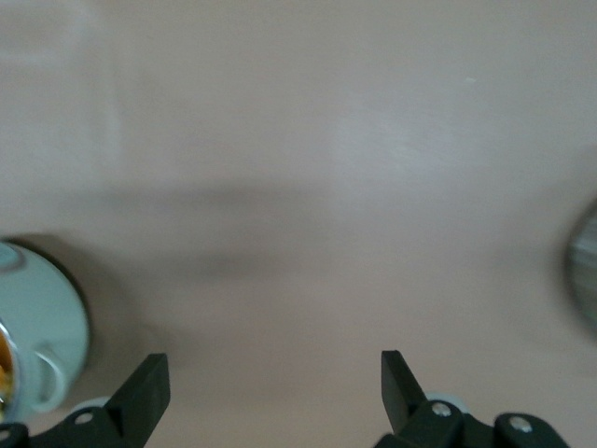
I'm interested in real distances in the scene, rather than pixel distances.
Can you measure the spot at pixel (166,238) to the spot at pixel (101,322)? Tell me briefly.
Just about 15.9 centimetres.
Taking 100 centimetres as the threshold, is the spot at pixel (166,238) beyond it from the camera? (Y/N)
N.
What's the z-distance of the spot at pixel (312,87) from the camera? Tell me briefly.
Its depth is about 45.6 centimetres.
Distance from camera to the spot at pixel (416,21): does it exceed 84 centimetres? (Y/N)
N.
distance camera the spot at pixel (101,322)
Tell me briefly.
It's 51.0 centimetres away.
